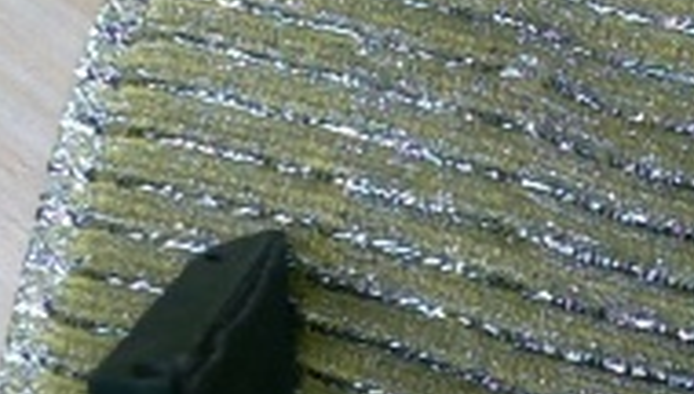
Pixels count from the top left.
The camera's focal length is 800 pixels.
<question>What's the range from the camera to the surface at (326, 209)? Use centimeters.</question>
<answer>The surface at (326, 209) is at a depth of 10.8 cm.</answer>
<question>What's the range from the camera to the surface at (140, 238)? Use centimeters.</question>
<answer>The surface at (140, 238) is at a depth of 10.8 cm.</answer>
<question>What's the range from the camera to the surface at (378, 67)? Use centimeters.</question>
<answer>The surface at (378, 67) is at a depth of 11.2 cm.</answer>
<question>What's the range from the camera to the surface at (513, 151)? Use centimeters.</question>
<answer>The surface at (513, 151) is at a depth of 10.7 cm.</answer>
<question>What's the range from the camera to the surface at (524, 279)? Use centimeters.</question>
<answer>The surface at (524, 279) is at a depth of 10.4 cm.</answer>
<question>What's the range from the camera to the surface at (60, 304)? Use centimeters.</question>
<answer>The surface at (60, 304) is at a depth of 10.9 cm.</answer>
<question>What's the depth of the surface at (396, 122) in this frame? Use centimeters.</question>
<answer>Along the camera's viewing axis, the surface at (396, 122) is 11.0 cm out.</answer>
